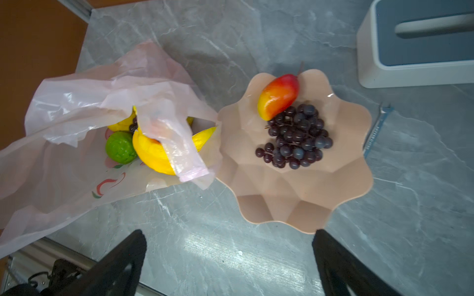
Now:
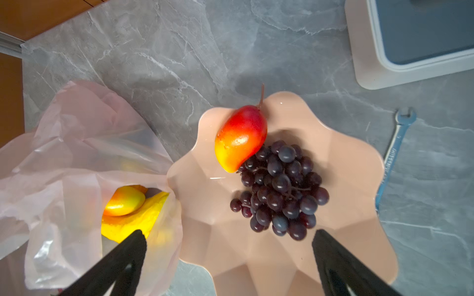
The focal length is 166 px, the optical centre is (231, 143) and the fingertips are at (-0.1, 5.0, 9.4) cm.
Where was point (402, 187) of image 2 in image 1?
[380, 154]
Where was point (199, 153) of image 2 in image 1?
[242, 105]
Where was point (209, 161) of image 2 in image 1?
[246, 113]
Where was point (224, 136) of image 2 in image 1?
[270, 89]
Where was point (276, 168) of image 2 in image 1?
[301, 117]
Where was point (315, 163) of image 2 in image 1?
[325, 125]
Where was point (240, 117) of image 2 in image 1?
[282, 80]
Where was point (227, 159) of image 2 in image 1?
[267, 107]
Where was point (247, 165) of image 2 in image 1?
[277, 119]
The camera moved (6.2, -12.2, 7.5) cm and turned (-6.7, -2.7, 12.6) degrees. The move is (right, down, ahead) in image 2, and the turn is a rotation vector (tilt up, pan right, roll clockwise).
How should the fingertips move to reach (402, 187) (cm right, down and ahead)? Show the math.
In image 1: (380, 154)
Lens distortion: small
Corrected for the turn = (380, 154) rotated by (6.7, 2.7, -12.6) degrees = (393, 99)
Disparity in y = 99 - 187 = -88 px
Pixels from centre = 99 - 143 = -44 px
Depth = (focal length · move down - pixels from centre · move ahead) / disparity = (166 · (-12.2) - (-44) · 7.5) / (-88) = (-2025.2 - (-330)) / (-88) = -1695.2 / (-88) = 19.3 cm
Right of the camera ≈ 19.9 cm
Down from the camera ≈ 4.8 cm
Offset = (right, down, depth) - fingertips = (19.9, 4.8, 19.3) - (-0.1, 5.0, 9.4) = (20.0, -0.2, 9.9) cm
Would closing now pinch that exact spot? no
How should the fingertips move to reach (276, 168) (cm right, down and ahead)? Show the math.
In image 1: (301, 117)
Lens distortion: small
Corrected for the turn = (301, 117) rotated by (6.7, 2.7, -12.6) degrees = (303, 80)
Disparity in y = 80 - 168 = -88 px
Pixels from centre = 80 - 143 = -63 px
Depth = (focal length · move down - pixels from centre · move ahead) / disparity = (166 · (-12.2) - (-63) · 7.5) / (-88) = (-2025.2 - (-472.5)) / (-88) = -1552.7 / (-88) = 17.6 cm
Right of the camera ≈ 4.8 cm
Down from the camera ≈ 2.5 cm
Offset = (right, down, depth) - fingertips = (4.8, 2.5, 17.6) - (-0.1, 5.0, 9.4) = (4.9, -2.5, 8.2) cm
Would closing now pinch that exact spot? no
